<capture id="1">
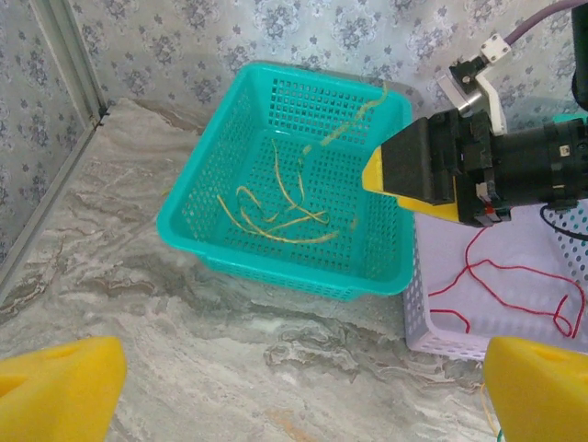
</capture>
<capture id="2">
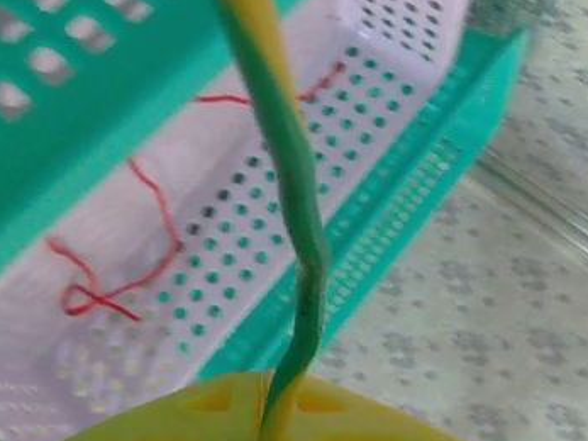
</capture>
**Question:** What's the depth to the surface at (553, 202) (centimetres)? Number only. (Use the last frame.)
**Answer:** 83.1

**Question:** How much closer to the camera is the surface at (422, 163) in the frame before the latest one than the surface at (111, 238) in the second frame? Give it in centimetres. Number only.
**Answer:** 13.9

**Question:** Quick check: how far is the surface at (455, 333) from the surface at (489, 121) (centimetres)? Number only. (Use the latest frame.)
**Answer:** 31.2

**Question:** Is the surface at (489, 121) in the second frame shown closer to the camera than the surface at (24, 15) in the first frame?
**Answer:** No

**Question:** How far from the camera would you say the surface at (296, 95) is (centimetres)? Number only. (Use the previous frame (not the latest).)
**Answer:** 56.8

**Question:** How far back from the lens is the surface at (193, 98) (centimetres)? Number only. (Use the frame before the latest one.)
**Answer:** 63.1

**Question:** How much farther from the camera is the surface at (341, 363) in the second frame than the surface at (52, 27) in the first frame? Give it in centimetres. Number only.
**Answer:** 35.1

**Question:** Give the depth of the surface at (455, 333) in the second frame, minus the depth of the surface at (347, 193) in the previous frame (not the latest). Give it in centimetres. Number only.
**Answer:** 30.1

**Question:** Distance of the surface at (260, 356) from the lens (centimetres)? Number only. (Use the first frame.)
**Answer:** 39.5

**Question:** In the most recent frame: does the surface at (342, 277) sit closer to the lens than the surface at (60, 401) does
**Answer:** No

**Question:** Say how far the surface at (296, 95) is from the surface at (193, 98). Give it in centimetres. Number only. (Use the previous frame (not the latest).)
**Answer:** 19.3

